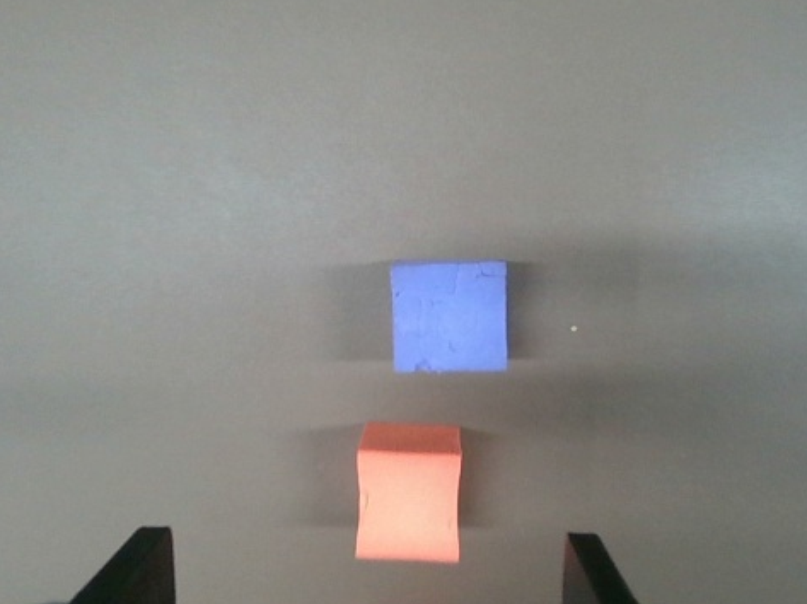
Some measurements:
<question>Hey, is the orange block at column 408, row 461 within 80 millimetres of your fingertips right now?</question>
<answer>Nope.</answer>
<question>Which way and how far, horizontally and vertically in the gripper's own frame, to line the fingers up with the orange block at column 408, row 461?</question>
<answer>8 millimetres right / 33 millimetres down.</answer>
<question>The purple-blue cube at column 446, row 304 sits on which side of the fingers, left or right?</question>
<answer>Right.</answer>
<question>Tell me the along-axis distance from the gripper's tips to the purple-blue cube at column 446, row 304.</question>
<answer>192 millimetres.</answer>
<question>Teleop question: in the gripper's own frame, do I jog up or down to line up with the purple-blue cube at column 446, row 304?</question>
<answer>Up.</answer>
